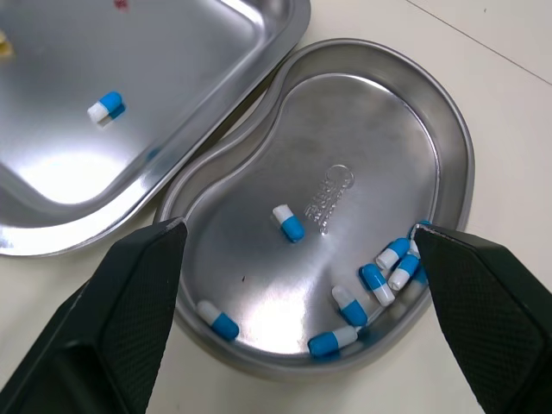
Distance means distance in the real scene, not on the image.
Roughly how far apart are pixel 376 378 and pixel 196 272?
0.297ft

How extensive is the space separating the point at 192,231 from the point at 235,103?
2.50 inches

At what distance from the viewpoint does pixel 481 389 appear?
0.070 meters

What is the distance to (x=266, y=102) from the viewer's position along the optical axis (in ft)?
0.539

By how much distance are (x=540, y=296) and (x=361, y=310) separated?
91 mm

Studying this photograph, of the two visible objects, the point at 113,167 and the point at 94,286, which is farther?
the point at 113,167

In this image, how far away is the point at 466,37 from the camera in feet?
0.776

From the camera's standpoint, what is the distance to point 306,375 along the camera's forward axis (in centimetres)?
12.3

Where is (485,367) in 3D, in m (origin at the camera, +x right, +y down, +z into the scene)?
(0.044, 0.033, 0.069)

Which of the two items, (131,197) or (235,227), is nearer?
(131,197)

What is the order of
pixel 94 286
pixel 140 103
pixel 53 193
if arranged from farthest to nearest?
1. pixel 140 103
2. pixel 53 193
3. pixel 94 286

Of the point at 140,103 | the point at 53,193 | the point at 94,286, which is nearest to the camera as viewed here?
the point at 94,286

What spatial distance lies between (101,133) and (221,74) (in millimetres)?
73

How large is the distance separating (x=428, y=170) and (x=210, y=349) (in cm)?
14.3

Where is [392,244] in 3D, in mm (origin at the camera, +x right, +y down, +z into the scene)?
(58, 18, 167)

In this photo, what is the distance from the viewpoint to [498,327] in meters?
0.065

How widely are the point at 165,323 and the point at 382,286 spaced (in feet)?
0.343

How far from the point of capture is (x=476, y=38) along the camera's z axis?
238mm

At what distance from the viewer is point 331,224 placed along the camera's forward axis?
0.559 feet

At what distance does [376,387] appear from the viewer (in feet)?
0.468

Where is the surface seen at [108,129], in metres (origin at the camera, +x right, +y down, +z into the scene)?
(-0.084, -0.040, 0.169)

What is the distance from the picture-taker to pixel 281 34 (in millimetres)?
182

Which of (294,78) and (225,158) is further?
(294,78)
